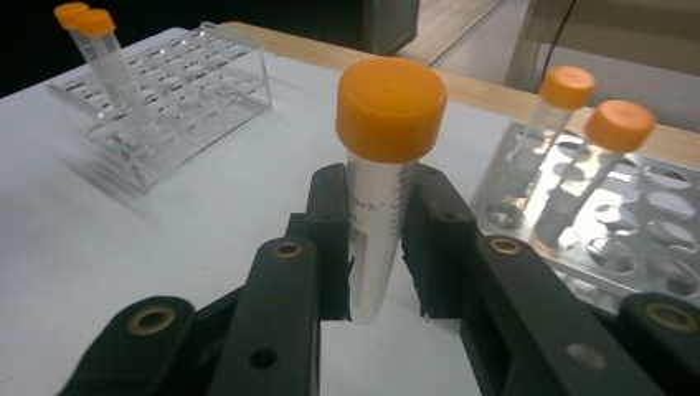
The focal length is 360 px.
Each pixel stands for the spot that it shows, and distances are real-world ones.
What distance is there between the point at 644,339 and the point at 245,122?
354 millimetres

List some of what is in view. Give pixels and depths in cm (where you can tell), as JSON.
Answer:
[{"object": "metal rack", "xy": [610, 240], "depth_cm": 16.2}, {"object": "tube", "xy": [380, 205], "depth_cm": 7.8}, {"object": "clear rack", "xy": [180, 91]}]

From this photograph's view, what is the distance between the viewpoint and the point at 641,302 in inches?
2.40

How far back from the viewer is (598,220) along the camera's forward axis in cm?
17.1

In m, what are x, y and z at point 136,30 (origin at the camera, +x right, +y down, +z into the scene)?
(-0.617, -0.484, 1.030)

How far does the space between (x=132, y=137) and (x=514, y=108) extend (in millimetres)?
383

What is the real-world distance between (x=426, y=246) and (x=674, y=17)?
1476 mm

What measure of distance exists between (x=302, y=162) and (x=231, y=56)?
0.112m

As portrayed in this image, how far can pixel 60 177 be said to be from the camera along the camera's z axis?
30.9 centimetres

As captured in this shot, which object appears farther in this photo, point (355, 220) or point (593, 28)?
point (593, 28)

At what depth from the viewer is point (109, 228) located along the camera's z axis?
0.879 feet

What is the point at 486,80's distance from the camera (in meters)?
1.806

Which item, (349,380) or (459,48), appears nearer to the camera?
(349,380)

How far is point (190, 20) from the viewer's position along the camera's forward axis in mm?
1208

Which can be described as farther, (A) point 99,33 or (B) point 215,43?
(B) point 215,43

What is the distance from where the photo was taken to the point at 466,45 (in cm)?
211.3

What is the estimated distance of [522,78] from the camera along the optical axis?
1.445 meters

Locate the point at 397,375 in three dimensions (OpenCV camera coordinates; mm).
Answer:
(26, 96, 193)
